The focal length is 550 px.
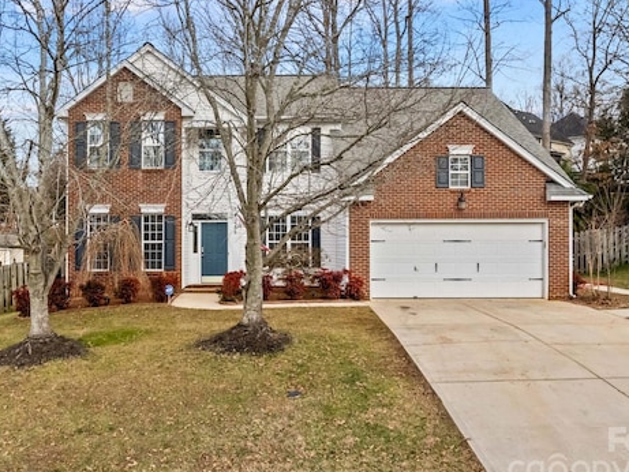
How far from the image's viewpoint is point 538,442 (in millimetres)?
5334

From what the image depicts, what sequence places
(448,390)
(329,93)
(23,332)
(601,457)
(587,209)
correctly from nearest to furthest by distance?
1. (601,457)
2. (448,390)
3. (329,93)
4. (23,332)
5. (587,209)

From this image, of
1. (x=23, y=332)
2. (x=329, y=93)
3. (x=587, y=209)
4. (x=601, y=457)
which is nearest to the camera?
(x=601, y=457)

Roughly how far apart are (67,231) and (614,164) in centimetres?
2861

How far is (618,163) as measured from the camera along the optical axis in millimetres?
28800

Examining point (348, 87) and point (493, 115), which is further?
point (493, 115)

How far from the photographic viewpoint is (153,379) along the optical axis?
7245 millimetres

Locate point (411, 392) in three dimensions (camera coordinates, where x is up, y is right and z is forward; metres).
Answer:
(-1.90, 1.18, 6.78)

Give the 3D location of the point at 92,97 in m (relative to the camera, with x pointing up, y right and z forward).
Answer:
(3.86, -6.20, 15.13)

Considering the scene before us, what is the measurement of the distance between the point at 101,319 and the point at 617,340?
9641mm

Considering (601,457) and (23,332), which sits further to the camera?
(23,332)

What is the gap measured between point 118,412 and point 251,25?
219 inches

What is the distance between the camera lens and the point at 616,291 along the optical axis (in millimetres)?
15003

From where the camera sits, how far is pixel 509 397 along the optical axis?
6488 mm

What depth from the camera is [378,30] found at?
338 inches

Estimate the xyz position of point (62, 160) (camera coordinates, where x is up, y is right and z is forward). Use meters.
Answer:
(1.17, -3.89, 8.40)

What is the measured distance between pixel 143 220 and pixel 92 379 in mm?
8538

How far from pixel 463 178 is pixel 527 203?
1.73 metres

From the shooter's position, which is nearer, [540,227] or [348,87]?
[348,87]

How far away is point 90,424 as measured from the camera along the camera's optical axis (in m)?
5.99

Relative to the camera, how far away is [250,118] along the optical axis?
27.1 ft

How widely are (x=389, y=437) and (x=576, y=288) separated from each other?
10.6 metres

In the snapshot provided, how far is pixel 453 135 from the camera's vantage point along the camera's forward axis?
13937 mm
